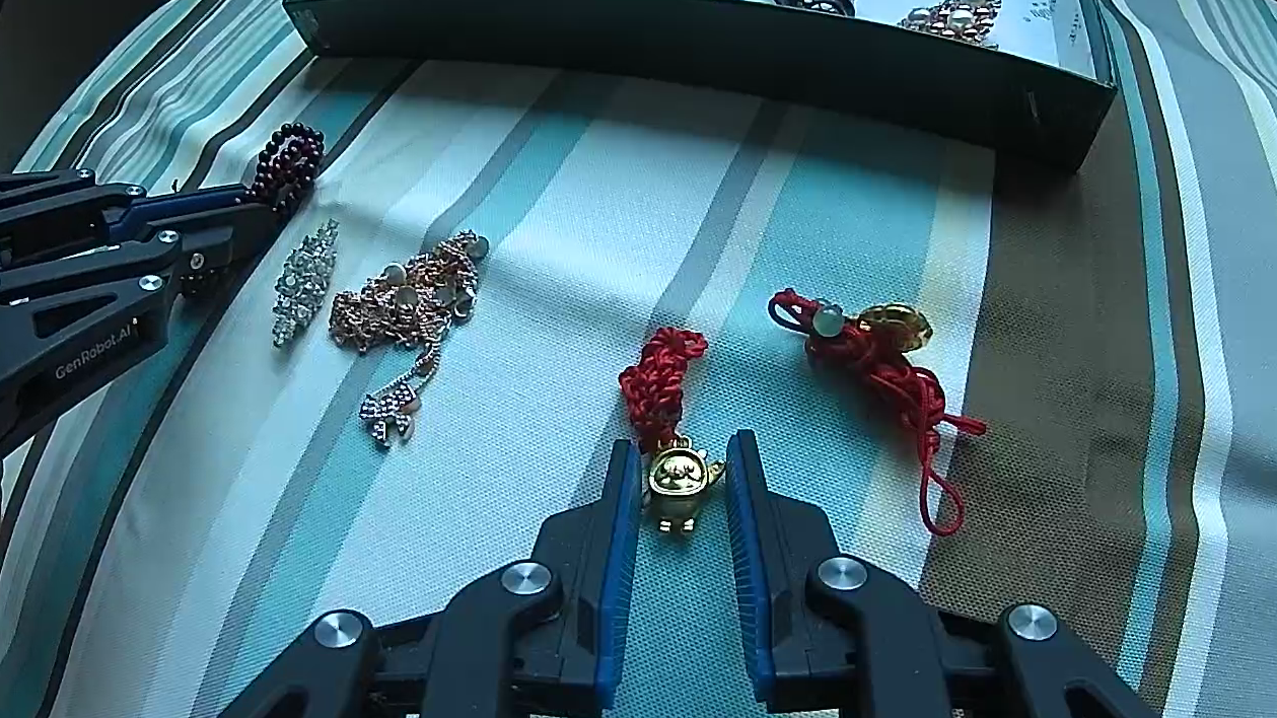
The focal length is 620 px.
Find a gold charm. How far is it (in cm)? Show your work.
Location: (679, 473)
Opposite edges: (658, 521), (697, 449)
Size in pixels = √((697 − 658)² + (521 − 449)²) = 82 px
Physical size ≈ 1.7 cm
Distance from the camera = focal length × physical size / size in pixels = 620 × 1.7 / 82 = 12.9 cm
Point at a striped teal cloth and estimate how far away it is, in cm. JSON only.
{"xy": [1214, 344], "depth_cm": 12.2}
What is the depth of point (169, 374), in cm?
15.3
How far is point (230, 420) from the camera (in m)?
0.14
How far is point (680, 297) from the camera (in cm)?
14.8
